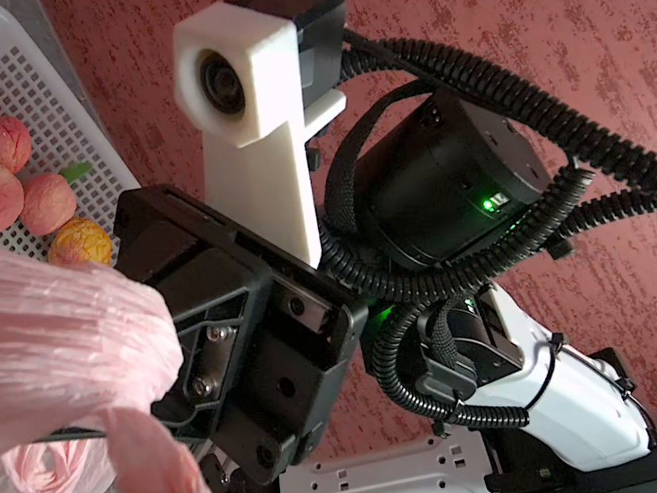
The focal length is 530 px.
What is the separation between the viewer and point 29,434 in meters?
0.09

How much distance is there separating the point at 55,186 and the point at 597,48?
641 millimetres

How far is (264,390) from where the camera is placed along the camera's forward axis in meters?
0.19

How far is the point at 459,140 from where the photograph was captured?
0.22 m

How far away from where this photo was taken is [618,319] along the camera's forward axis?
0.79 m

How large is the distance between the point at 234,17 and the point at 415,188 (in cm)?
10.9

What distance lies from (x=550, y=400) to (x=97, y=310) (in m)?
0.32

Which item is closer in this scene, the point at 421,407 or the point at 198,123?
the point at 198,123

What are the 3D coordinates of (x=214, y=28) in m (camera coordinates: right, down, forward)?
(-0.031, -0.056, 0.142)

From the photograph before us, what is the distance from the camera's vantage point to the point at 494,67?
196mm

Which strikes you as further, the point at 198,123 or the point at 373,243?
the point at 373,243

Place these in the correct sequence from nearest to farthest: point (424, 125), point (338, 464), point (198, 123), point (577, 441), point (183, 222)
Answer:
point (198, 123) < point (183, 222) < point (424, 125) < point (577, 441) < point (338, 464)

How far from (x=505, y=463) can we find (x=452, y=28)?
1.586 feet

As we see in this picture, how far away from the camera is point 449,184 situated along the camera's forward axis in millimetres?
224

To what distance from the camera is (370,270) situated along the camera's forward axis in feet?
0.76

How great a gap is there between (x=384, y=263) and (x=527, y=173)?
62 millimetres

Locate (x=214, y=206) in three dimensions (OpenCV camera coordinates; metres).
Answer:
(-0.045, -0.015, 0.204)

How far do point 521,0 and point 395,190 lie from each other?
1.887 feet

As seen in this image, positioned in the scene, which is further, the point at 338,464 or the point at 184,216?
the point at 338,464

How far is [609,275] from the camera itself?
77.7cm

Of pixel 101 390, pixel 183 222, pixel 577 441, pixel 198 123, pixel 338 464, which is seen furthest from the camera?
pixel 338 464

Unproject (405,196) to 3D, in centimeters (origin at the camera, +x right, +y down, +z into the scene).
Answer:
(2.8, -2.0, 23.2)

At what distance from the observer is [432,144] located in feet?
0.74
